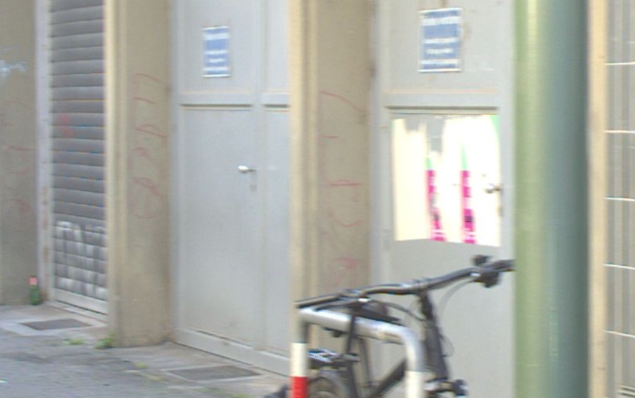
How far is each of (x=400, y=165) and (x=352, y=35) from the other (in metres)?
0.70

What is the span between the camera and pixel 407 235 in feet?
44.8

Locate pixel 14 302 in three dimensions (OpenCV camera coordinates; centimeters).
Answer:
(-228, 77, 2044)

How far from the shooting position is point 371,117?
44.8ft

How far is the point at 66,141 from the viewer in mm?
20456

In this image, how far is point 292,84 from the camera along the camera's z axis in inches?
605

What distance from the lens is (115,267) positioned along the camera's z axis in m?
19.4

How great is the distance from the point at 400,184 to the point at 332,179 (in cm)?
35

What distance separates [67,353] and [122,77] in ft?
5.81

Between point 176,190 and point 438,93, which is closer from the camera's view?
point 438,93

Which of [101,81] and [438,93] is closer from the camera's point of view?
[438,93]

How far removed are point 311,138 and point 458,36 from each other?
1.12 m

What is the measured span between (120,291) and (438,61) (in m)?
6.48

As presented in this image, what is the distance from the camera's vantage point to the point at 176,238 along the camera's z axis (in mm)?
17056

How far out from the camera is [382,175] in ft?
45.0

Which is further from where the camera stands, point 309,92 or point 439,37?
point 309,92

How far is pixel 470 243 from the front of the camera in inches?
506

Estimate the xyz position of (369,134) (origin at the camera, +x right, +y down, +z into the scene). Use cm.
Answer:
(26, -32, 1371)

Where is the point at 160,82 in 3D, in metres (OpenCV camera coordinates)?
(-0.98, -0.72, 17.00)

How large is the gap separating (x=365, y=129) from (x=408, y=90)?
302 millimetres

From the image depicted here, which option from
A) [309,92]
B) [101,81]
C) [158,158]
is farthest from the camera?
[101,81]

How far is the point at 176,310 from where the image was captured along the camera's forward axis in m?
17.1

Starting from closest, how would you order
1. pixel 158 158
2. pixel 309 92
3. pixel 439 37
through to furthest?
1. pixel 439 37
2. pixel 309 92
3. pixel 158 158
